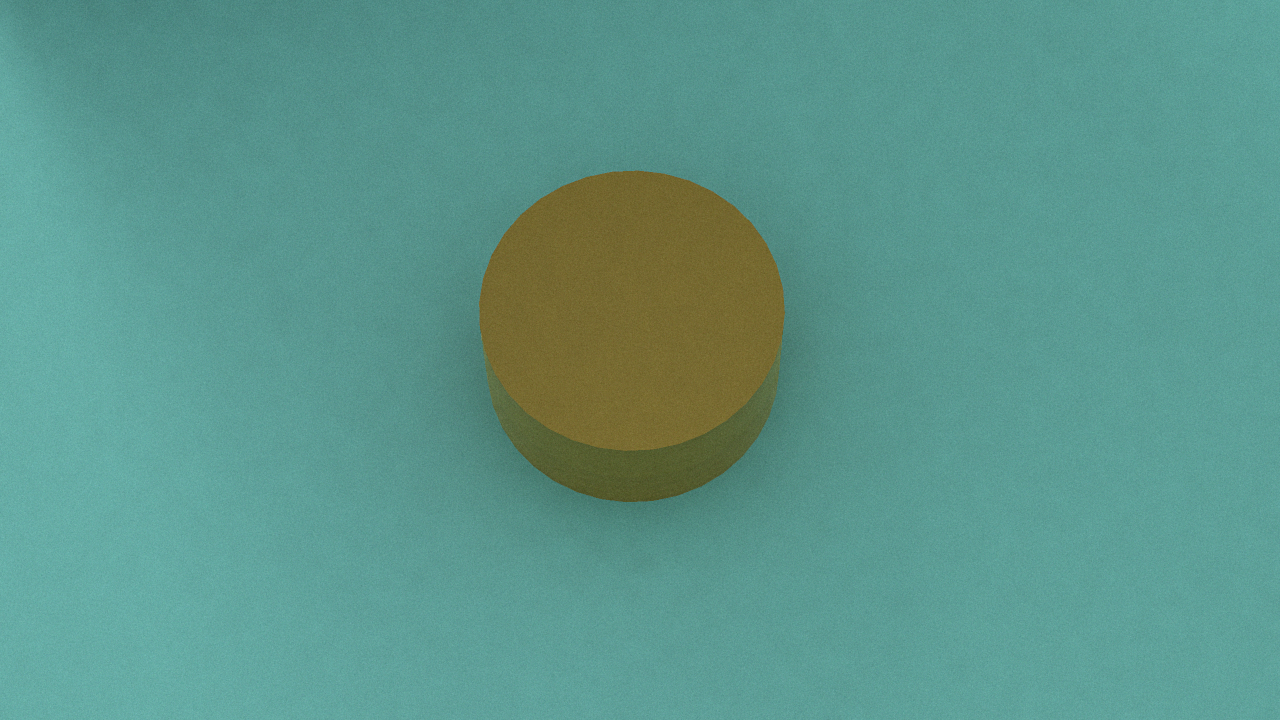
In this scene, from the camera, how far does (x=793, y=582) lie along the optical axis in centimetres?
41.6

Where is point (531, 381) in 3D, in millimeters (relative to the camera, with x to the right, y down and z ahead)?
(-15, 3, 406)

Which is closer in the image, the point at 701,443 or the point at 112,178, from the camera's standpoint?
the point at 701,443

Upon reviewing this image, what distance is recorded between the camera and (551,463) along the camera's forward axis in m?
0.42

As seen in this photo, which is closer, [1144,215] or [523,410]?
[523,410]

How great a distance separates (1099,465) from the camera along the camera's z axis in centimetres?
42.3

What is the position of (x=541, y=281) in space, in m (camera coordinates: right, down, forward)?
(-0.014, -0.011, 0.412)

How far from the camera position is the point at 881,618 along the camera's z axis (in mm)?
414

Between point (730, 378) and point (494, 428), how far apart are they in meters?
0.04

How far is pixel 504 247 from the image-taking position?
0.41m

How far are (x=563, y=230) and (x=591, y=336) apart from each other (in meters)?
0.02

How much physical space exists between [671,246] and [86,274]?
9.0 centimetres

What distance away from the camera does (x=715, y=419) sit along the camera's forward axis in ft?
1.32

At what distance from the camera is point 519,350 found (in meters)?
0.41

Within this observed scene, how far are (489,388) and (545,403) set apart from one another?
0.02m

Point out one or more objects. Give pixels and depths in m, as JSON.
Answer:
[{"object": "cylinder", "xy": [632, 335], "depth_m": 0.408}]

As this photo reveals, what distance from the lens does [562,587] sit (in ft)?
1.36
